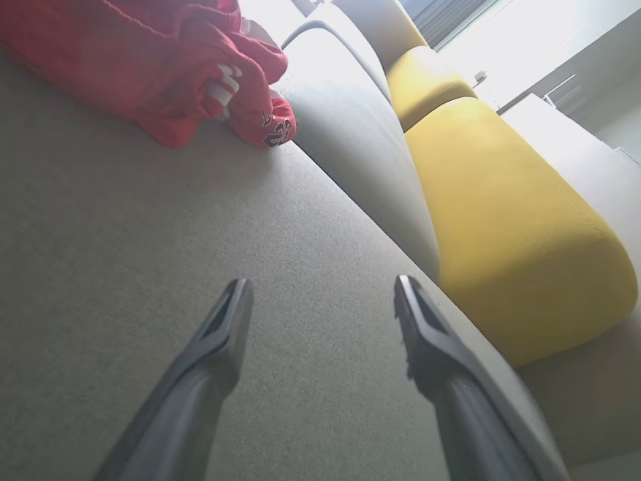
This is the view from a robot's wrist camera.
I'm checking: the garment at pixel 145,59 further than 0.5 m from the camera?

No

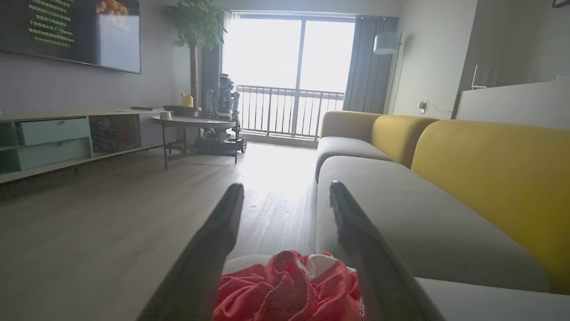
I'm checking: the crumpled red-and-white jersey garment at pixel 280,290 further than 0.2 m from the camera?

Yes

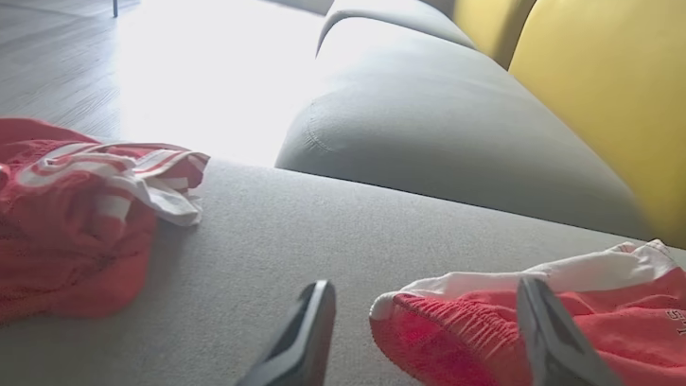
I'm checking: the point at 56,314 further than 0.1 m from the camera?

Yes

